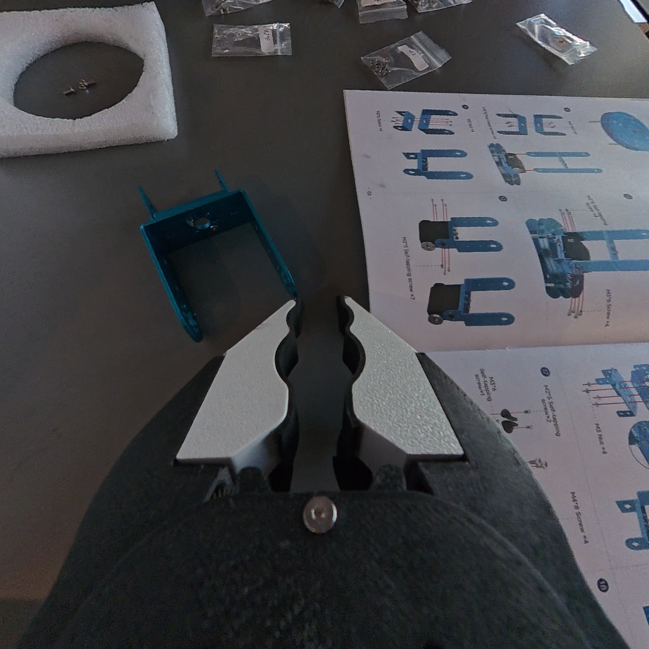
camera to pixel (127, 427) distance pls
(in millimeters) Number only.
131
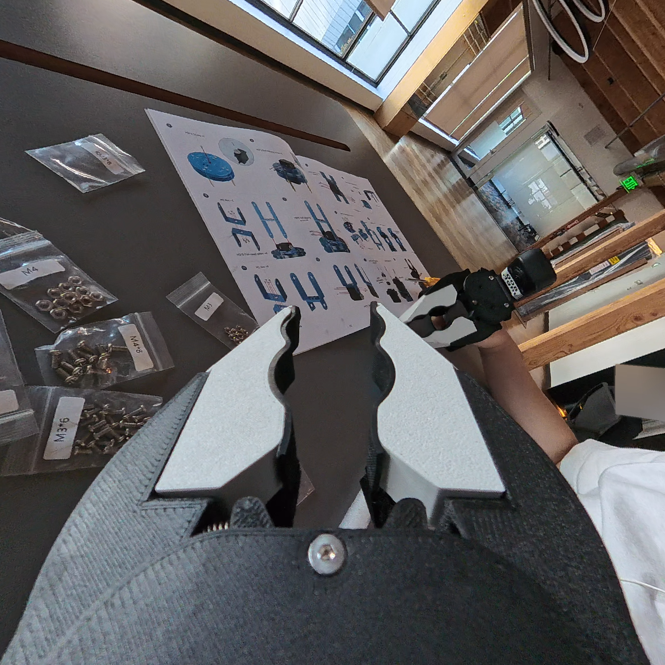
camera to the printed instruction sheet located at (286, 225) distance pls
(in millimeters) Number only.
356
